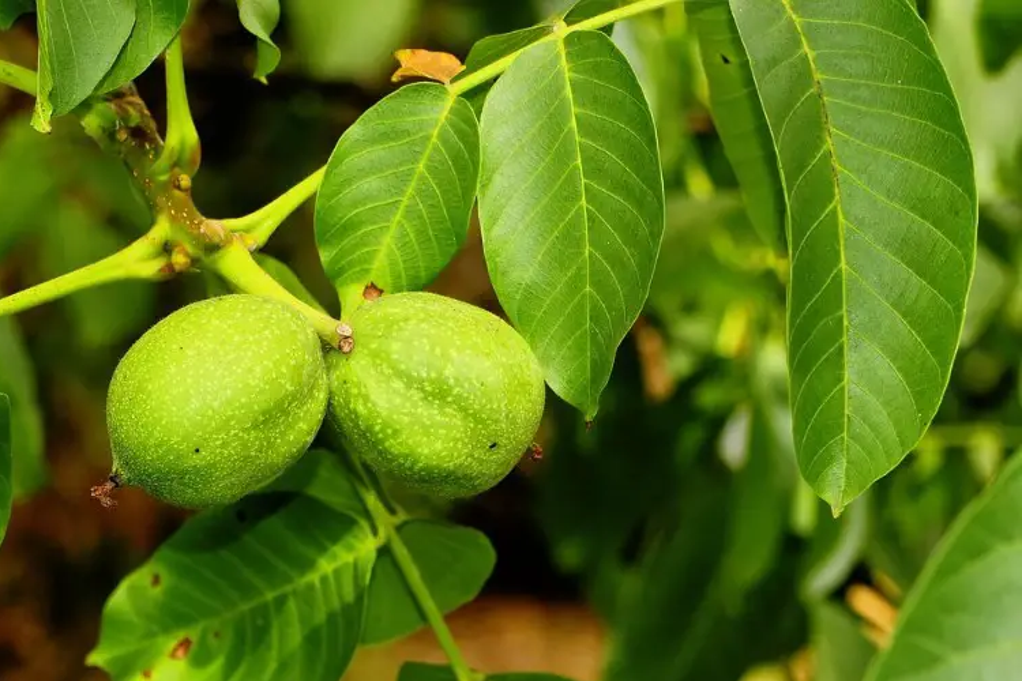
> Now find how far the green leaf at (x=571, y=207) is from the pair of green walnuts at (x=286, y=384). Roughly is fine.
3 inches
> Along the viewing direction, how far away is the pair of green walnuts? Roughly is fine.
15 inches
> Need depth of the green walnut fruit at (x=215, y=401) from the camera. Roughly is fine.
15 inches
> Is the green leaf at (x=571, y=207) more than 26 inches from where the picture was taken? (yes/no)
No
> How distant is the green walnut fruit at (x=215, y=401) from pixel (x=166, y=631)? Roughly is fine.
4 inches
